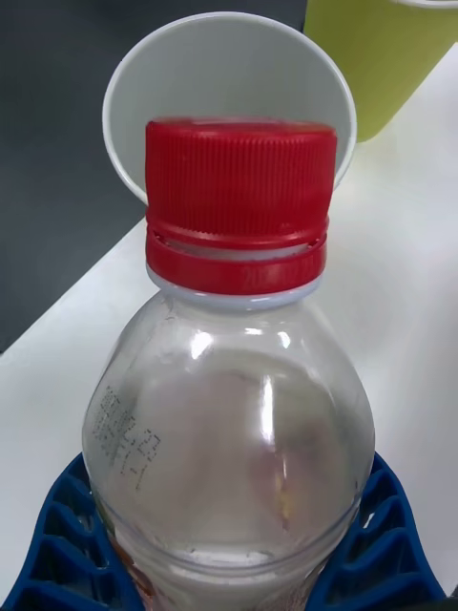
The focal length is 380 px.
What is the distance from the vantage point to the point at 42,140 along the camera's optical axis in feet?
1.840

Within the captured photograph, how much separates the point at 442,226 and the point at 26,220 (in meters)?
0.600

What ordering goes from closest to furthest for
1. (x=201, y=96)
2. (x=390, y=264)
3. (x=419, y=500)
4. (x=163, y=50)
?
(x=163, y=50) → (x=201, y=96) → (x=419, y=500) → (x=390, y=264)

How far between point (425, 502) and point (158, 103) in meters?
0.547

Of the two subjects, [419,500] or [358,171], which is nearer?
[419,500]

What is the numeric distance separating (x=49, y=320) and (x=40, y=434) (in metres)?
0.142

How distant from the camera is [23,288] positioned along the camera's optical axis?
49.9 centimetres

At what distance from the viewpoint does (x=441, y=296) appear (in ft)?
1.713

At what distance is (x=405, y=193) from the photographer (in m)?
0.557

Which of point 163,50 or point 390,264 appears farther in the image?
point 390,264

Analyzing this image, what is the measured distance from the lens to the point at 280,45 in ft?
1.116

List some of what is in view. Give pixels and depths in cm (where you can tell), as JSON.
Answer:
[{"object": "plastic bottle", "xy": [229, 382]}, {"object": "green bin", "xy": [376, 58], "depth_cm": 40.8}, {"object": "gray bin", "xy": [229, 85], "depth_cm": 38.8}]

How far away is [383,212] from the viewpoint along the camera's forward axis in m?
0.548

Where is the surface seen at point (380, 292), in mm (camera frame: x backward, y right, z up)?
(-519, 212, 21)

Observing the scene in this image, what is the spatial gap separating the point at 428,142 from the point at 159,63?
17.70 inches

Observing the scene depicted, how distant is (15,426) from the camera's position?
45.4cm

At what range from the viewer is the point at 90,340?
19.02 inches

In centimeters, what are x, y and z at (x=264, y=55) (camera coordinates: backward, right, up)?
(-35.3, 3.5, 23.9)
